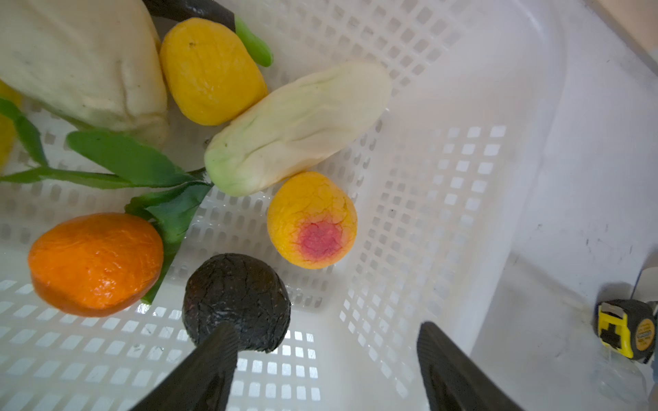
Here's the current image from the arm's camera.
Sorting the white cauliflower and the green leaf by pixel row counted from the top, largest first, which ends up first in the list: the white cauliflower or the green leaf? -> the green leaf
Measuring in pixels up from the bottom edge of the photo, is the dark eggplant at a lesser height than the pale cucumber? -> yes
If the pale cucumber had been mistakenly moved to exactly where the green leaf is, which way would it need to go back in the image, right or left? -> right
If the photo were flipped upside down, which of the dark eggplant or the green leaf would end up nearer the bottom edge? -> the green leaf
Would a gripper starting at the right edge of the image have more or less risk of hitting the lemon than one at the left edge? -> less
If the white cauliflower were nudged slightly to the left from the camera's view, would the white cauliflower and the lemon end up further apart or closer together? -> further apart
